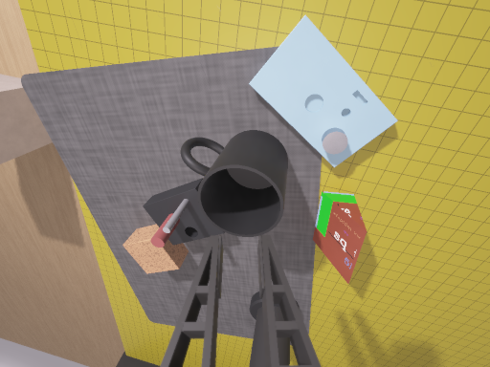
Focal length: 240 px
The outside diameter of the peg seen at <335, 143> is 2.4 cm.
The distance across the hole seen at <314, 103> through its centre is 1.8 cm.
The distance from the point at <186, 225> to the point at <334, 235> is 20.0 cm.
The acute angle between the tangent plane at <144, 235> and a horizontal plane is 89 degrees.
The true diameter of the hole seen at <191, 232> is 2.0 cm.
